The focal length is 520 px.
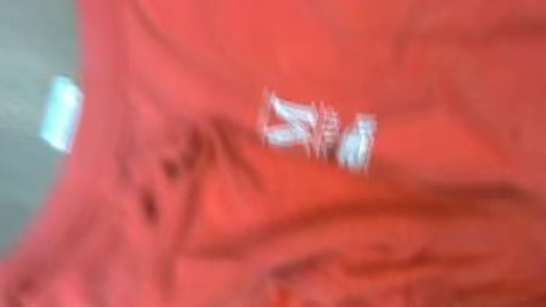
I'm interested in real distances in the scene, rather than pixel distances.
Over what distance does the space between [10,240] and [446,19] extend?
26.6cm

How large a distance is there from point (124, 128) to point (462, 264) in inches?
7.92

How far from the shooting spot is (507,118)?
291mm

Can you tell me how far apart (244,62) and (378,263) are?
0.134 meters

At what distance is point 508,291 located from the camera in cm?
28.2

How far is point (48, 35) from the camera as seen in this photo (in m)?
0.292

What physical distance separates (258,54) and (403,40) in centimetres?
8.3

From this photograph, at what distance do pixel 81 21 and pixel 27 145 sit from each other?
0.234 ft

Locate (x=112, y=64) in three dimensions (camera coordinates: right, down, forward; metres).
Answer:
(-0.084, -0.047, 0.291)

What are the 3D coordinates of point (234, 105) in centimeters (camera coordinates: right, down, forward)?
(-2.0, -2.6, 29.0)

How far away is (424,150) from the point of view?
0.289 m

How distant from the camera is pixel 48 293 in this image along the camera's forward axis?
27.9cm

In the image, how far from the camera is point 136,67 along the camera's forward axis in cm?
29.1

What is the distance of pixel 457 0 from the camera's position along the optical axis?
0.298 meters

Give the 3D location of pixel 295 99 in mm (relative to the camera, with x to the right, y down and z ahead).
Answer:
(13, -30, 291)

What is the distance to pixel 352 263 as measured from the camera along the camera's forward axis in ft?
0.926

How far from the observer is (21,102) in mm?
288
